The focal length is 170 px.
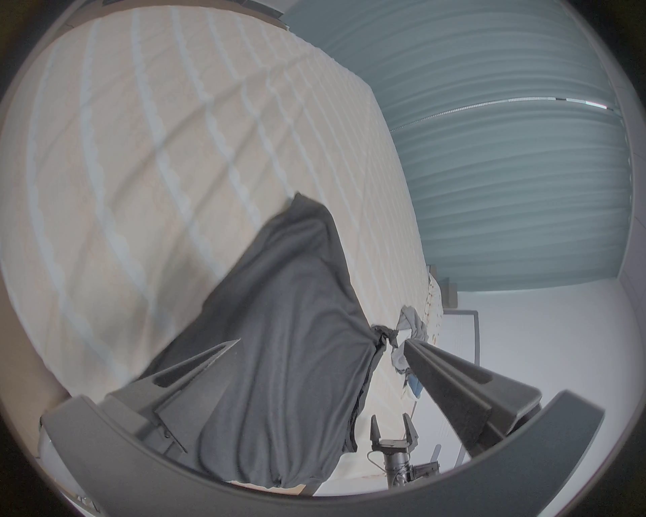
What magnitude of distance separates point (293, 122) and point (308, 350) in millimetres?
403

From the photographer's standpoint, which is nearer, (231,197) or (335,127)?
(231,197)

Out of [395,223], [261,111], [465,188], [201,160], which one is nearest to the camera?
[201,160]

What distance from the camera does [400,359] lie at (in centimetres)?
55.2

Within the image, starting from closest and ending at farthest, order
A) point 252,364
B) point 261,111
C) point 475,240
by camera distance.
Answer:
point 252,364 → point 261,111 → point 475,240

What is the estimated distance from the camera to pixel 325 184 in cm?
33.0

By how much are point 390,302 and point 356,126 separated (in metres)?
0.61

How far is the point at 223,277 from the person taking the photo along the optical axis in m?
0.17

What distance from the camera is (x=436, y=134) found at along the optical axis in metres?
0.96

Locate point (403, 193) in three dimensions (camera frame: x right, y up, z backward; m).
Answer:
(0.469, 0.370, -0.908)

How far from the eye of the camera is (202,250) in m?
0.16

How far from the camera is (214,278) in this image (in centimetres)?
16.7

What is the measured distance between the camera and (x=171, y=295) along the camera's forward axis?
0.13 m

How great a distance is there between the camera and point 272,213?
231mm

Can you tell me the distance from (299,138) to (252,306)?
0.971ft

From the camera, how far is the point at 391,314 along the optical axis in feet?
1.87

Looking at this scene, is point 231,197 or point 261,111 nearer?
point 231,197

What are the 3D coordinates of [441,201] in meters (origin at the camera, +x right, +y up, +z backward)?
(0.988, 0.463, -1.226)

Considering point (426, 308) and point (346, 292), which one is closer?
point (346, 292)

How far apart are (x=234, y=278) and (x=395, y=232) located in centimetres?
64.1

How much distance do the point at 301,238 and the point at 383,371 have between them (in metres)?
0.53

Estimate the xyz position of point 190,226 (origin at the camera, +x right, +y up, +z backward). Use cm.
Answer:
(-13.4, 3.3, -15.1)

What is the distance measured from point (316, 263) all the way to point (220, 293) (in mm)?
155
